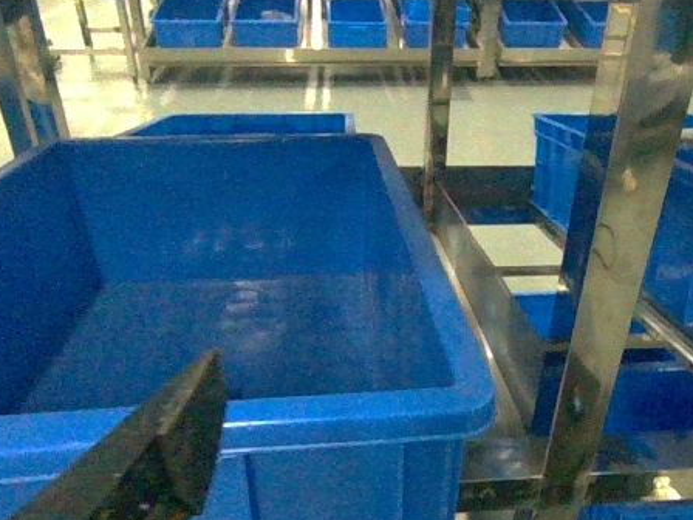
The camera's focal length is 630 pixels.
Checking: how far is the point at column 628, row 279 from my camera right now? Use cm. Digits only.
35.0

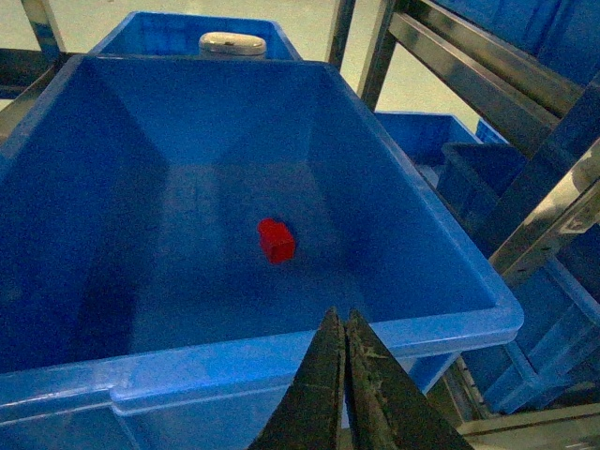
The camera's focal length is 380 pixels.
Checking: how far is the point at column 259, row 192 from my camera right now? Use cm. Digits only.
58.5

